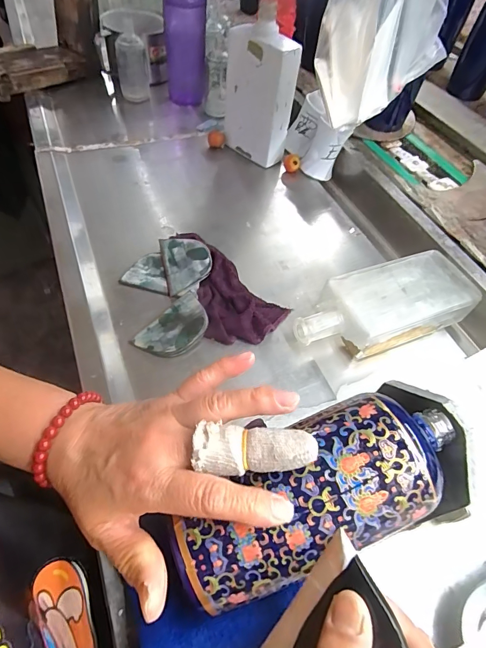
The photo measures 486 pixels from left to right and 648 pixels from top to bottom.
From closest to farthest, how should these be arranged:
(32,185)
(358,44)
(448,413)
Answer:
1. (448,413)
2. (358,44)
3. (32,185)

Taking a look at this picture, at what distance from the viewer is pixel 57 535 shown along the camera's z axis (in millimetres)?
283

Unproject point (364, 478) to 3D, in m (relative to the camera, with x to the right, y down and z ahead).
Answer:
(0.069, 0.088, 0.215)

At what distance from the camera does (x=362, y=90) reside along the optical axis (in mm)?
417

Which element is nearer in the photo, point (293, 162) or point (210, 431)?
point (210, 431)

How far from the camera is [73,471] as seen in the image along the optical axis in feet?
0.741

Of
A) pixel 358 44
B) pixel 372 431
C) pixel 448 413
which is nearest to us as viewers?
pixel 372 431

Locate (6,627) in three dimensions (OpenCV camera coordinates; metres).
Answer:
(-0.123, 0.158, 0.196)

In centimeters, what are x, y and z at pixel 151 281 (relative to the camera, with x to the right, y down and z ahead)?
(-11.2, -5.2, 46.0)

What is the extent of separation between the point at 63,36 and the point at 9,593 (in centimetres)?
98.0

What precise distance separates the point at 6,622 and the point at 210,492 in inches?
5.00

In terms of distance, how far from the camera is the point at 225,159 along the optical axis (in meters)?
0.662

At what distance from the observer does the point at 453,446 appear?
256mm

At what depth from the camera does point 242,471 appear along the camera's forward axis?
0.686 feet

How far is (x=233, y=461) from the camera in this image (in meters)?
0.207

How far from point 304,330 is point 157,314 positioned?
6.60 inches

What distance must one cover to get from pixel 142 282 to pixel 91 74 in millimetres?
593

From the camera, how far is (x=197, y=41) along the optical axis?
0.707 meters

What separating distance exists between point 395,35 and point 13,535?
1.949ft

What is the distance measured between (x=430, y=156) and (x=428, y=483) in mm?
651

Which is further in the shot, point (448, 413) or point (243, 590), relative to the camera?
point (448, 413)

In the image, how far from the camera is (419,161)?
67.3cm

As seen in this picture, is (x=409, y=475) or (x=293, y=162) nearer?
(x=409, y=475)
